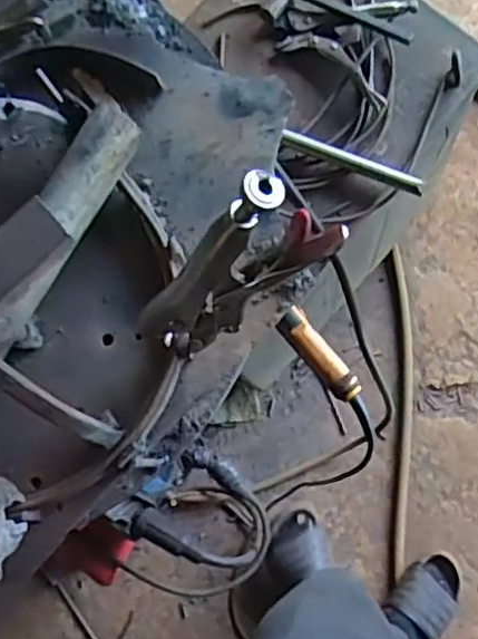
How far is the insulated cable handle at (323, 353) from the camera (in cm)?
71.7
